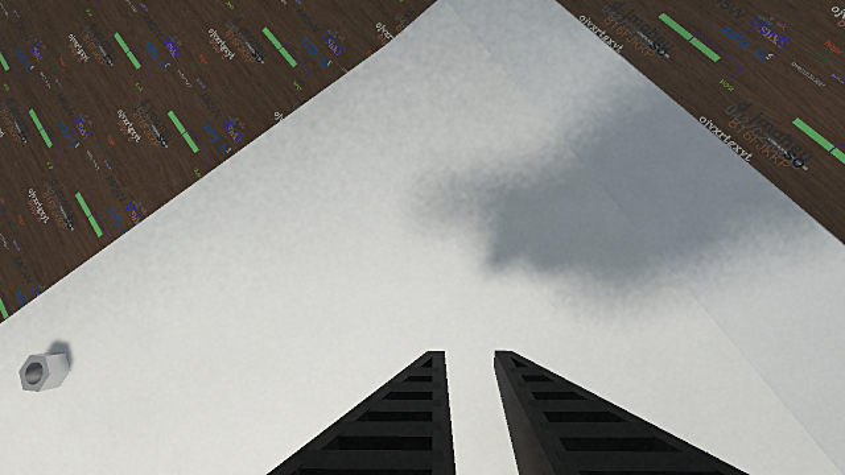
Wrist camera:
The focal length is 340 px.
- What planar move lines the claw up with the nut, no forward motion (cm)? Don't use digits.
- Left nineteen centimetres, down four centimetres
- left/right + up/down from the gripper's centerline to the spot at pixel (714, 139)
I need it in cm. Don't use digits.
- Right ten centimetres, up seven centimetres
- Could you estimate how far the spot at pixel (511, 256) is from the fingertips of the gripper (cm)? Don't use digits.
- Six centimetres
